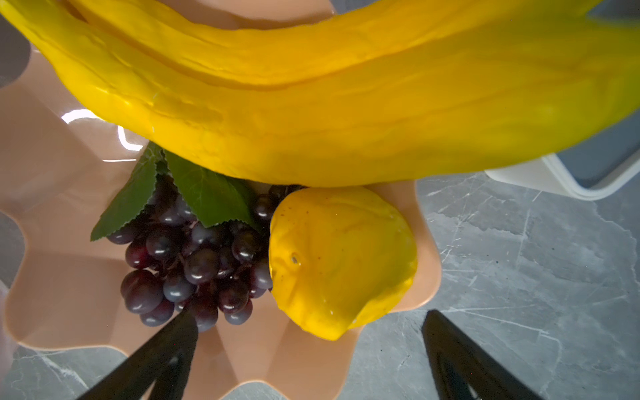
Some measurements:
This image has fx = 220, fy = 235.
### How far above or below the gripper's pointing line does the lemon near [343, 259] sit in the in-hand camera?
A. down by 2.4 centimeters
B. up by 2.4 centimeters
B

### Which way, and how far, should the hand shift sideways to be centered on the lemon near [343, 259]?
Right by 1.2 centimeters

